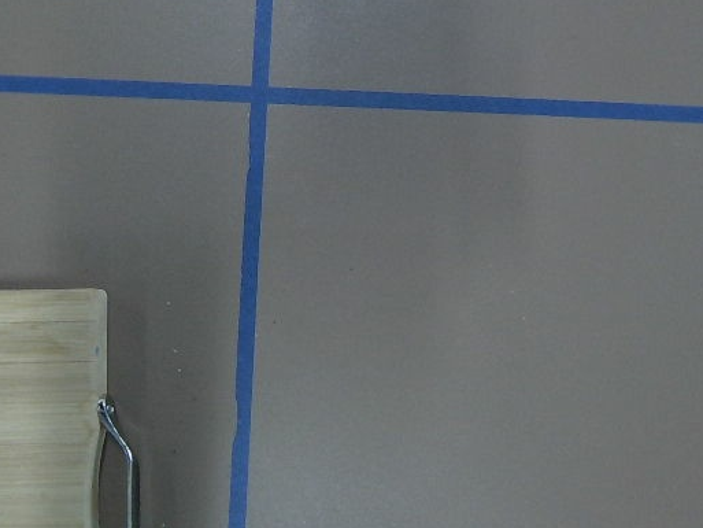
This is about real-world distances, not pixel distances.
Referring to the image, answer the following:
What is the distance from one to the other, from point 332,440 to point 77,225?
0.204m

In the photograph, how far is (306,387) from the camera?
386mm

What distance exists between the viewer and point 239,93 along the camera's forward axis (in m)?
0.394

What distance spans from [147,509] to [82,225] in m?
0.176

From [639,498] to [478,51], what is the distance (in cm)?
29.8

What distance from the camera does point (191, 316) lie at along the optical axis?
1.259 ft

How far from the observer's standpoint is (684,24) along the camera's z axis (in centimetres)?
41.5

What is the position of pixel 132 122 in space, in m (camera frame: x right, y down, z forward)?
(-0.135, -0.087, 0.388)

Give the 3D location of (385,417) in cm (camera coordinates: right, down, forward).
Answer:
(2.1, 9.4, 38.8)

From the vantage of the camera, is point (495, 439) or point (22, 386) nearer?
point (22, 386)

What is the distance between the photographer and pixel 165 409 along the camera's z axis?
0.379 meters

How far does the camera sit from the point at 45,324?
36.4cm

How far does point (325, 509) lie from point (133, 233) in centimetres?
20.4

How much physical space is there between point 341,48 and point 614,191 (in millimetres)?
195

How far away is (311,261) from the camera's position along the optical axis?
0.391 metres

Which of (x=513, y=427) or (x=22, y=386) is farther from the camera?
(x=513, y=427)

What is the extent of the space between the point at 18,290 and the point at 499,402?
0.301 m

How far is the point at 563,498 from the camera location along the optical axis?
39.2 cm

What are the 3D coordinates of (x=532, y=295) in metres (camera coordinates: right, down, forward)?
(0.113, 0.020, 0.398)

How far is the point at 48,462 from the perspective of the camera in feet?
1.180
